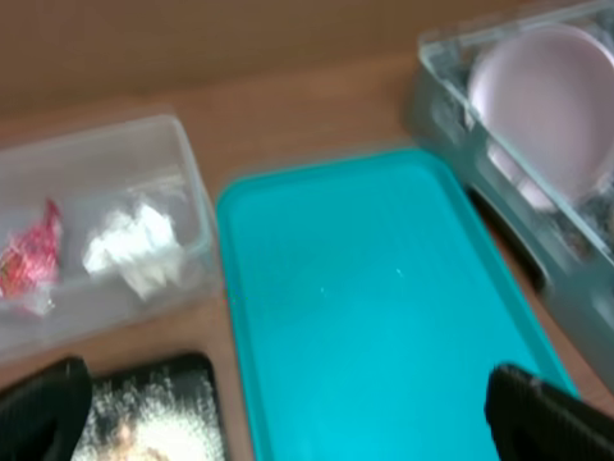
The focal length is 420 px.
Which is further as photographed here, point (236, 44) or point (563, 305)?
point (236, 44)

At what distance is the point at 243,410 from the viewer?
390mm

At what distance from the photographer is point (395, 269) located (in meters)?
0.475

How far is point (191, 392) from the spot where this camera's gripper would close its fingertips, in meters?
0.341

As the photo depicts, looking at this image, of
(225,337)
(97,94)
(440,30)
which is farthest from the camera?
(440,30)

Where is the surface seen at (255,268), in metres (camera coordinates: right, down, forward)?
(-0.059, 0.043, 0.471)

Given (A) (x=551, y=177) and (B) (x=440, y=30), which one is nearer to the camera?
(A) (x=551, y=177)

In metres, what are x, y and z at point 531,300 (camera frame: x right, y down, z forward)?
(0.246, 0.077, 0.464)

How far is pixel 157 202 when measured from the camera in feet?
1.686

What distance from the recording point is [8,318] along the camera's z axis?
37.0cm

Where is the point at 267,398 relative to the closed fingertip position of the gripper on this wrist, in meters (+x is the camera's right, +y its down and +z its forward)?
(-0.033, 0.127, 0.299)

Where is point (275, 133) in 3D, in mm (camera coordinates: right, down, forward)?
(-45, -138, 594)

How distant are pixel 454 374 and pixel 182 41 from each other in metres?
0.559

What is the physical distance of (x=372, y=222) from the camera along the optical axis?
510 mm

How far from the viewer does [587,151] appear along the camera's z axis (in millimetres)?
415

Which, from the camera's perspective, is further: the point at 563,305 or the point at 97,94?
the point at 97,94

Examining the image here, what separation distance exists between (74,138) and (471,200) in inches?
18.56

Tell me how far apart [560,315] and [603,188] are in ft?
0.635

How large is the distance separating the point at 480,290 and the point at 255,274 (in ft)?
0.819

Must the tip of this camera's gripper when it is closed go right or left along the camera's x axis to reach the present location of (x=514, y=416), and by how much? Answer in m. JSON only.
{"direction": "right", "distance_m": 0.047}

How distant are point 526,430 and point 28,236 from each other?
53.2 cm

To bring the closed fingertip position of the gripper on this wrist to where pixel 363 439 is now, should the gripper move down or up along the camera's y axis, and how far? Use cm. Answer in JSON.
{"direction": "down", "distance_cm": 15.6}

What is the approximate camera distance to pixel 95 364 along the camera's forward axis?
41.0cm

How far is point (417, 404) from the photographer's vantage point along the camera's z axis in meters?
0.397

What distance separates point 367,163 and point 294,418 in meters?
0.324

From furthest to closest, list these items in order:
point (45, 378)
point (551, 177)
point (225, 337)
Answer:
point (551, 177) → point (225, 337) → point (45, 378)

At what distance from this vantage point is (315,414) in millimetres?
388
